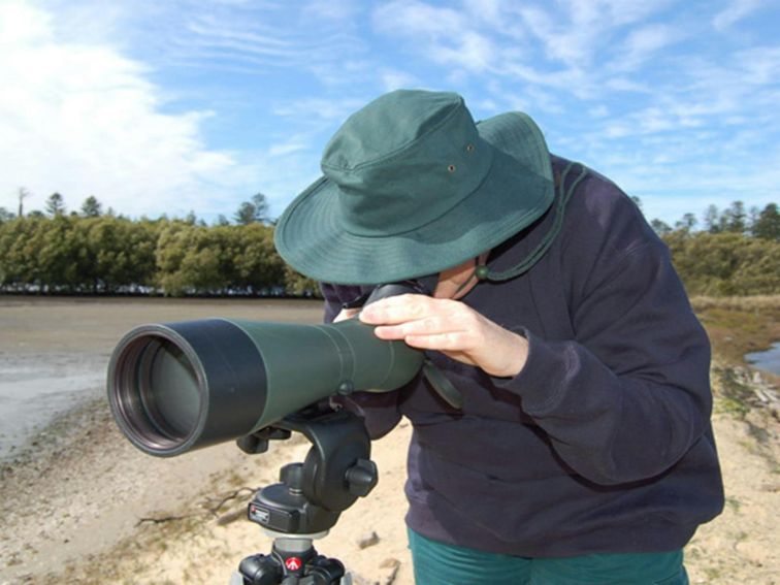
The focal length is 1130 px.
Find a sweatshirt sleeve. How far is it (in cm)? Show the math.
Pixel: (622, 371)
Endpoints: (599, 483), (649, 237)
Size in pixels = sqrt((649 - 599)^2 + (483 - 237)^2) = 251 px
Physical size: about 27.1 cm
Distance = focal length * physical size / size in pixels = 1130 * 27.1 / 251 = 122.0 cm
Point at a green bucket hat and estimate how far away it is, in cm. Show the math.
Pixel: (415, 191)
Endpoints: (274, 240), (545, 143)
Size in pixels = sqrt((545 - 274)^2 + (240 - 143)^2) = 288 px
Physical size: about 32.2 cm
Distance = focal length * physical size / size in pixels = 1130 * 32.2 / 288 = 126.3 cm
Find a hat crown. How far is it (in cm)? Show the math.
Pixel: (404, 162)
Endpoints: (340, 197), (473, 123)
Size in pixels = sqrt((473 - 340)^2 + (197 - 123)^2) = 152 px
Physical size: about 16.8 cm
Distance = focal length * physical size / size in pixels = 1130 * 16.8 / 152 = 124.9 cm
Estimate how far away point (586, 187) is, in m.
1.332
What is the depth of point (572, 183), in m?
1.336
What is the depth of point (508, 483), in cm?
144.5
